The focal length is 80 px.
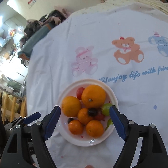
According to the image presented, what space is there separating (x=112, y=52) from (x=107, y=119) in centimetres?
21.6

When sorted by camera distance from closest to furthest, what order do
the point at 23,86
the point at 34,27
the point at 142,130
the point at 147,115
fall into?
the point at 142,130
the point at 147,115
the point at 34,27
the point at 23,86

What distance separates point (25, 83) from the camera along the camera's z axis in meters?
1.907

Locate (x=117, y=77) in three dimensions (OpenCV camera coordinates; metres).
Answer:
(0.093, -0.019, 0.211)

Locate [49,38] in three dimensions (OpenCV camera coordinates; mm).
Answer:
(-265, -347, 496)

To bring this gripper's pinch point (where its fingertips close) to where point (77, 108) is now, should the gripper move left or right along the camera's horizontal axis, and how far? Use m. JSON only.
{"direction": "left", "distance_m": 0.021}

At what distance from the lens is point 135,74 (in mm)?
185

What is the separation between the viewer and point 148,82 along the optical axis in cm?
15.7

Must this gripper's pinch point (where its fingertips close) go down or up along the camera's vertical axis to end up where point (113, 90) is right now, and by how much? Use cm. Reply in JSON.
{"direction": "up", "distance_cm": 2.3}

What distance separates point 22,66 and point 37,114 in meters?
2.650

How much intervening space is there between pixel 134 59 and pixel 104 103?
0.521ft

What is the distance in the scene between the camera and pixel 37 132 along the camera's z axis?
0.180 feet

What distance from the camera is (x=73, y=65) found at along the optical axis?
316mm

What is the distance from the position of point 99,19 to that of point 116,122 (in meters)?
0.562

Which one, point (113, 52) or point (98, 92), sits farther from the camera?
point (113, 52)

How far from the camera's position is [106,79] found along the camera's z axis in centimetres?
22.7

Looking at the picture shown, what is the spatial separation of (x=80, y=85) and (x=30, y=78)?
1.161ft

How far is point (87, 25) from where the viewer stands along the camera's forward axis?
0.404m

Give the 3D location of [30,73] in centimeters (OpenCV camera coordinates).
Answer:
(-33.0, -7.0, 40.6)

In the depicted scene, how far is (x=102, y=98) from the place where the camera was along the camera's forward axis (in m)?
0.183

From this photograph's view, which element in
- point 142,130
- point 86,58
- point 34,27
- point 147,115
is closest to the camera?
point 142,130

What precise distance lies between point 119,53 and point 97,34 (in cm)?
16.8

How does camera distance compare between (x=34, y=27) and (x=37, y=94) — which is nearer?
(x=37, y=94)

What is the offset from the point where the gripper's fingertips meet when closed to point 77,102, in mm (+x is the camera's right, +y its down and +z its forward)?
(-19, 10, 82)

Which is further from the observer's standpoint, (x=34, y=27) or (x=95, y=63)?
(x=34, y=27)

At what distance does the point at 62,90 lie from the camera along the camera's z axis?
0.945 ft

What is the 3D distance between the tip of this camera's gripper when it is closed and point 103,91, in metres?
0.078
